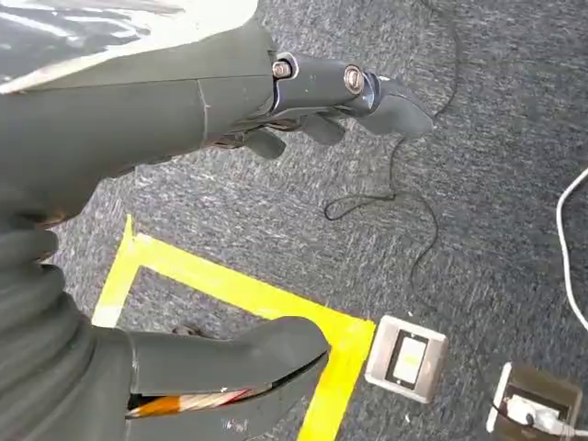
(1) Checking: how far is the socket plate at (x=404, y=359) from my camera right now? Answer in mm. A rough figure will do. Just the number.
Solution: 686
(2) Pixel (x=559, y=254) or pixel (x=475, y=31): which one is nearer the camera?
Solution: pixel (x=559, y=254)
(3) Along the viewing direction, how far away is pixel (x=331, y=283)? Answer in mm. A rough figure will do. Just the number.
Solution: 752
(4) I'd like the distance from the camera to pixel (x=425, y=87). Answer in mm. A rough figure will do. Just the number.
Solution: 754
